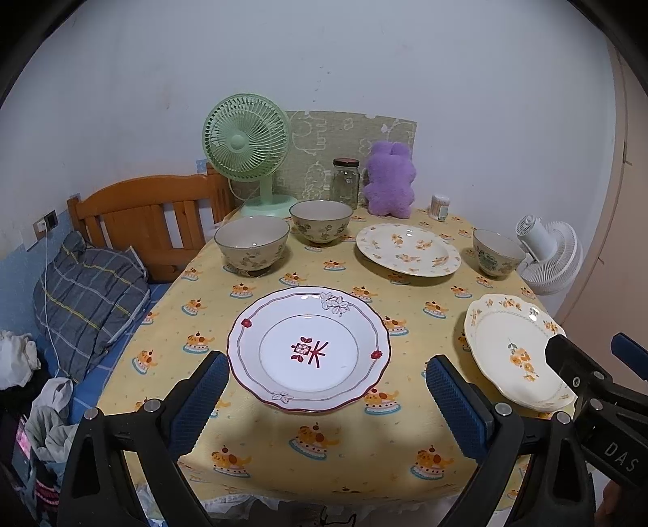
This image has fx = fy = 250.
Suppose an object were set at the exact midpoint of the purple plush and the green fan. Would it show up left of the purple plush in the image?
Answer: Yes
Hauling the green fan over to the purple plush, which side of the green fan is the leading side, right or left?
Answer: Right
